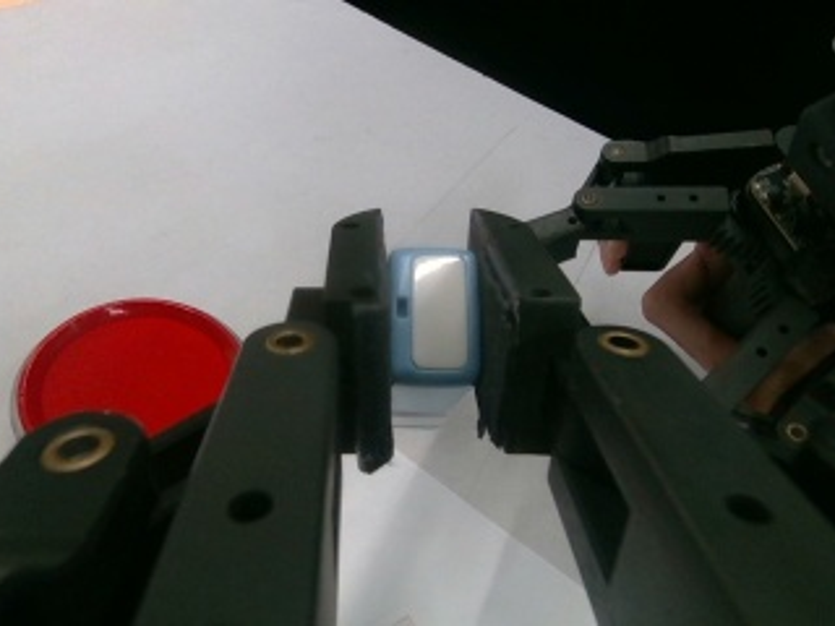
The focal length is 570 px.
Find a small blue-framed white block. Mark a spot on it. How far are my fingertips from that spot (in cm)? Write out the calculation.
Where the fingertips would meet: at (411, 288), depth ≈ 10.8 cm
Small blue-framed white block: at (434, 272), depth ≈ 10.6 cm
Forward = object depth - fingertip depth = 10.6 - 10.8 = -0.2 cm
Right of the fingertips ≈ 0.4 cm
Down from the fingertips ≈ -0.3 cm
Distance = sqrt(forward^2 + right^2 + down^2) = sqrt((-0.2)^2 + 0.4^2 + (-0.3)^2) = 0.5 cm
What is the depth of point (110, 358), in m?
0.202
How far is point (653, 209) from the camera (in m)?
0.185
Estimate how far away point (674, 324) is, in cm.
22.3
